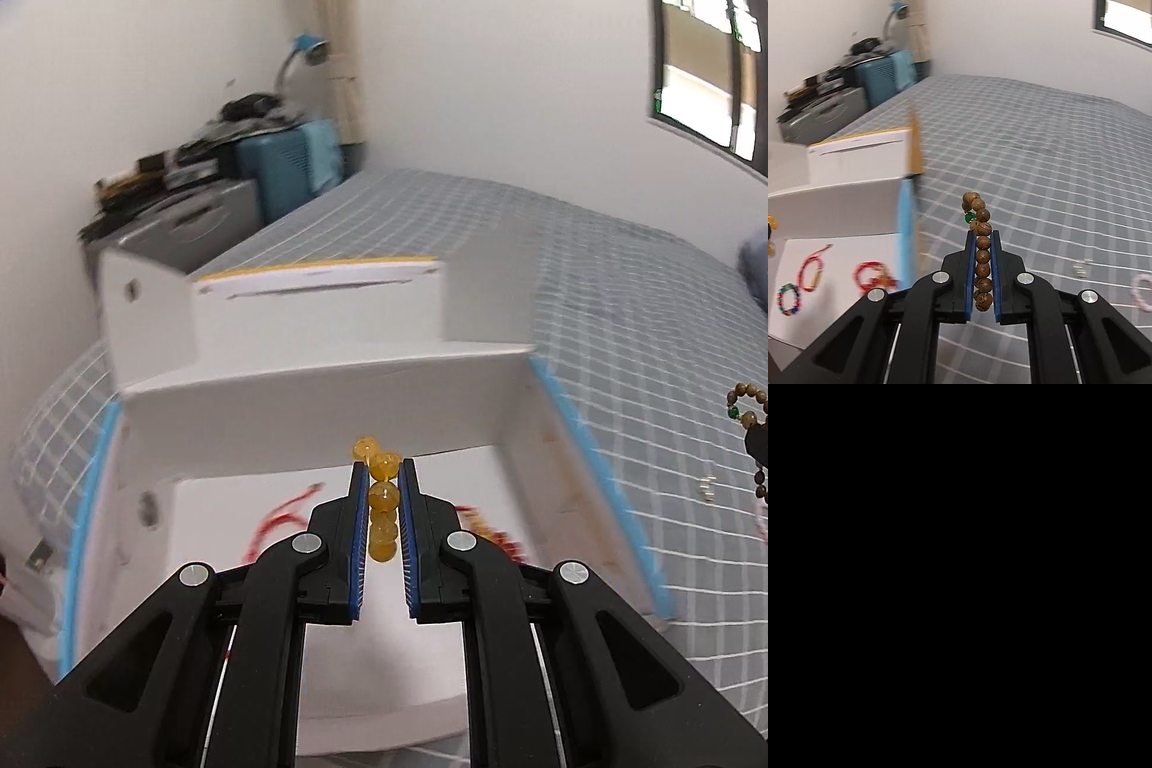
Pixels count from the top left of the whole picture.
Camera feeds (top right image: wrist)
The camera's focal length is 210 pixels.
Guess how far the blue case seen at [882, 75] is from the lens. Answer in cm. 93.5
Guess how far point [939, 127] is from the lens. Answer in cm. 72.0
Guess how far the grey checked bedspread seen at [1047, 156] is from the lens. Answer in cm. 55.2
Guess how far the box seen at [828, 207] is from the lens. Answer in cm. 29.9
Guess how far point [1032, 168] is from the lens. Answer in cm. 50.7
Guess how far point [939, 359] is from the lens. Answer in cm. 20.2
